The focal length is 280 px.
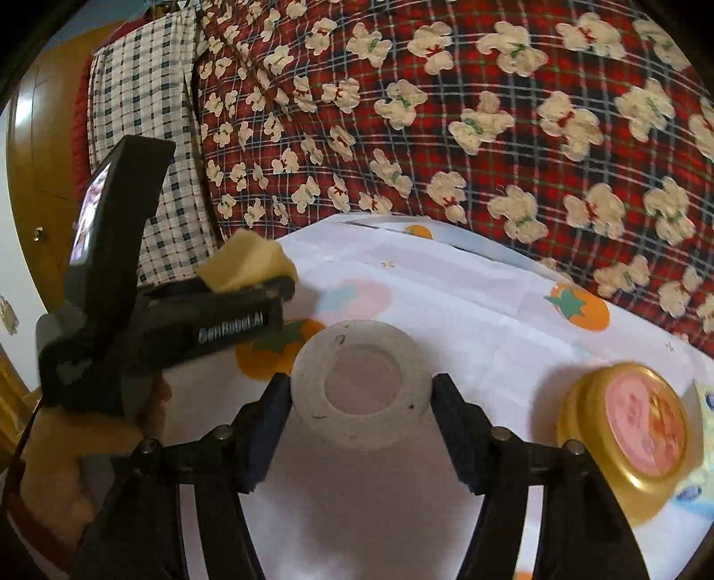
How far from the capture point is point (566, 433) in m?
0.10

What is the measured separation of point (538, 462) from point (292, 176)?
0.62 metres

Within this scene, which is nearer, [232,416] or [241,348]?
[232,416]

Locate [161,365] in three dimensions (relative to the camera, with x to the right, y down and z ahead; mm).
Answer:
(-77, 22, 84)

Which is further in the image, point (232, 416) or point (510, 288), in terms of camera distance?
point (510, 288)

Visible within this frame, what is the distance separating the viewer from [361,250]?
377mm

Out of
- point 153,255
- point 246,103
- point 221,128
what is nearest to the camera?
point 246,103

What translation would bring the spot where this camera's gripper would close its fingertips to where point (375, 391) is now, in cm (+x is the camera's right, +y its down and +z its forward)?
(0.9, 2.3, 5.9)

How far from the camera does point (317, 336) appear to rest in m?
0.13

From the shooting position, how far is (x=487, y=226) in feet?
1.03

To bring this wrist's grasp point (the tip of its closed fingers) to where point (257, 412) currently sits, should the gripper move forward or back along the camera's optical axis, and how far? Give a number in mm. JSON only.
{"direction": "back", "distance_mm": 43}

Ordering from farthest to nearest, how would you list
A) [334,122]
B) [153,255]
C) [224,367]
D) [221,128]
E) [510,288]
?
[153,255], [221,128], [334,122], [510,288], [224,367]

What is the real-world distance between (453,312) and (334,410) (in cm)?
18.2

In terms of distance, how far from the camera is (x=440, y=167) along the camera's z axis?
30.5 cm

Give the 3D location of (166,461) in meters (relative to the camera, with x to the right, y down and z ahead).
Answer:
(-0.062, 0.049, 0.060)

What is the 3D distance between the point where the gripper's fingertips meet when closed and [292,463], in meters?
0.07

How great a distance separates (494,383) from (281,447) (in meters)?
0.16

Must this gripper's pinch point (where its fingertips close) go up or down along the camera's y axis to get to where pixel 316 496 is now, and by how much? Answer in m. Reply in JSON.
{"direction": "down", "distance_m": 0.070}

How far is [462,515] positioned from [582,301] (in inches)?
11.17

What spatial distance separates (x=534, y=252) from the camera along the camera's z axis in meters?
0.29

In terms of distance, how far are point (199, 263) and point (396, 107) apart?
760 mm

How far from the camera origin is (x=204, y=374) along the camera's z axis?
20.4 cm

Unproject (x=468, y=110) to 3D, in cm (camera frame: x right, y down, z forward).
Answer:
(12.2, -22.2, 23.3)

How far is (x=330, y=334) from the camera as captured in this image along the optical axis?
13.3 cm

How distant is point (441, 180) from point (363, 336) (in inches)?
11.01

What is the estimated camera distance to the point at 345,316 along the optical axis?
0.864 feet
